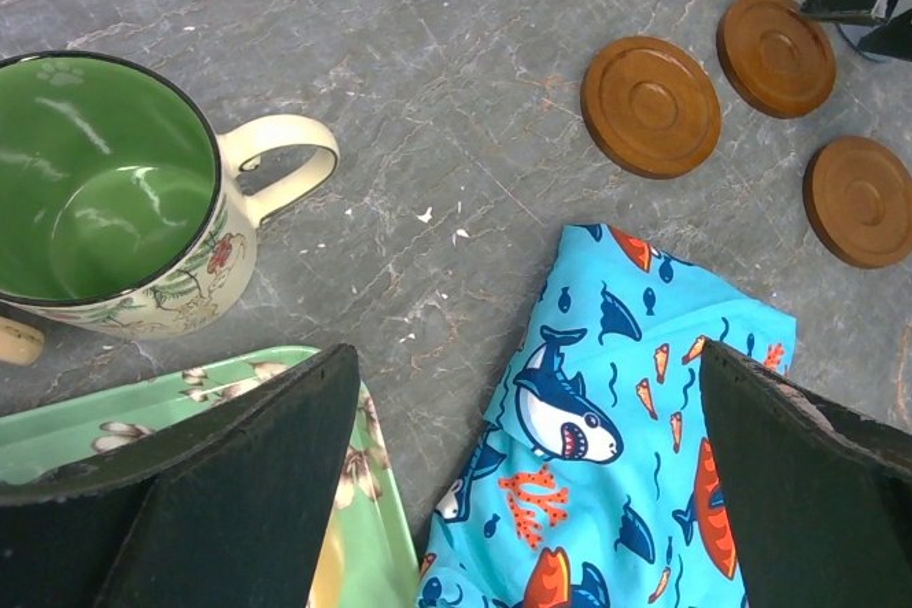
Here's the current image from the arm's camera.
Query: Looking at this image, is the green-lined mug placed to the right or the left of the blue fish-print cloth at (569,515)?
Result: Left.
Query: Starting at the orange-brown ringed coaster at (650,107) in the picture, would you move down or up to reach the green-lined mug?
Result: Down.
Query: Direction check: does moving the green-lined mug to the orange-brown ringed coaster at (650,107) mean going left or right in the image?
Result: Right.
Query: Does the distance from the fingertips to the ringed brown wooden coaster at (776,52), in a straight line, come to more than 69 cm? Return a boolean.
Result: False
Query: to bring the blue fish-print cloth at (569,515) to the ringed brown wooden coaster at (776,52), closer to camera or farther from camera?
Result: Farther.
Query: Image-space vertical direction needed to move the ringed brown wooden coaster at (776,52) onto the blue fish-print cloth at (569,515): up or down?
Result: Down.
Query: The ringed brown wooden coaster at (776,52) is the target. Does the green-lined mug need to go farther from the camera or closer to it to reach it? Answer with one word.
Result: Farther.
